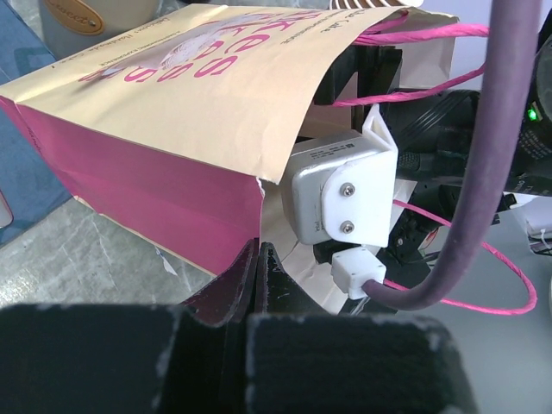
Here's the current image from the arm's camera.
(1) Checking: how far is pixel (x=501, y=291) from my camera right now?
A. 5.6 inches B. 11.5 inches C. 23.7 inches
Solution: C. 23.7 inches
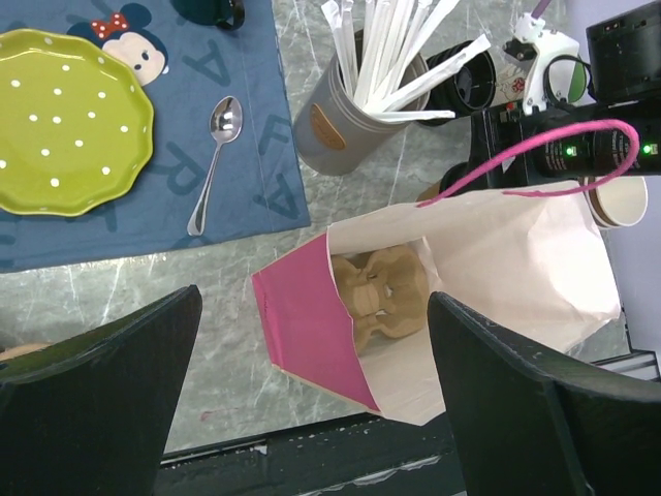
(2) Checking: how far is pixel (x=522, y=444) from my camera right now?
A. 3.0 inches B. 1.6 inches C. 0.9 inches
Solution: A. 3.0 inches
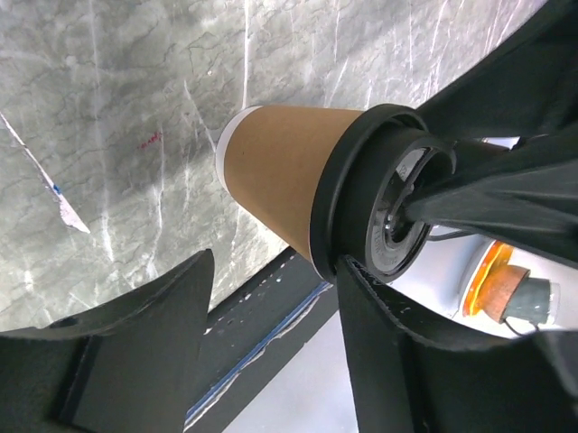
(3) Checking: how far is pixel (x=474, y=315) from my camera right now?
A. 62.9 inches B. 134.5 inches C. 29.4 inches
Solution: C. 29.4 inches
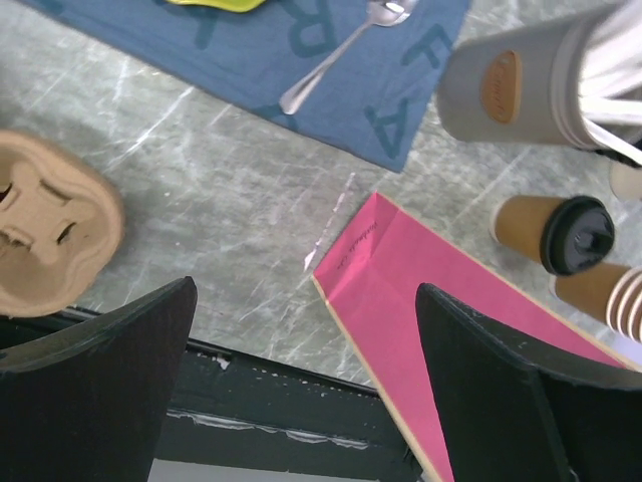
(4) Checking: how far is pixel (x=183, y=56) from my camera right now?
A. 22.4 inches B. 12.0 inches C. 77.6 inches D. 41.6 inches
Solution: B. 12.0 inches
